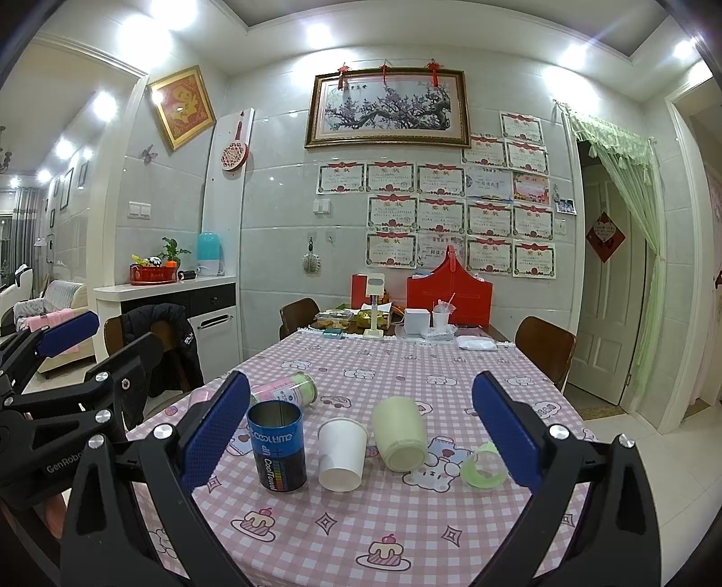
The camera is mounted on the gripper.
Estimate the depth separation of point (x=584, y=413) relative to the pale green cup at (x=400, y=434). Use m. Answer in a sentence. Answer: With the pale green cup at (x=400, y=434) set to zero depth, point (x=584, y=413) sits at 1.11 m.
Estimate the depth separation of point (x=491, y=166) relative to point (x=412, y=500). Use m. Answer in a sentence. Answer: With point (x=412, y=500) set to zero depth, point (x=491, y=166) sits at 1.03 m.
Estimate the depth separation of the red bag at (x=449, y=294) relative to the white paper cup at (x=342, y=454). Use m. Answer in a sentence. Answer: With the white paper cup at (x=342, y=454) set to zero depth, the red bag at (x=449, y=294) sits at 0.95 m.
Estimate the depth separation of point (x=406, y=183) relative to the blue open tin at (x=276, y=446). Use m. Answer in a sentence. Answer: With the blue open tin at (x=276, y=446) set to zero depth, point (x=406, y=183) sits at 1.16 m.
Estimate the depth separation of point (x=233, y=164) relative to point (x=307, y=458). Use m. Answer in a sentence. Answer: With point (x=307, y=458) set to zero depth, point (x=233, y=164) sits at 1.19 m.
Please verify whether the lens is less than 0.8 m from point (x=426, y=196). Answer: no
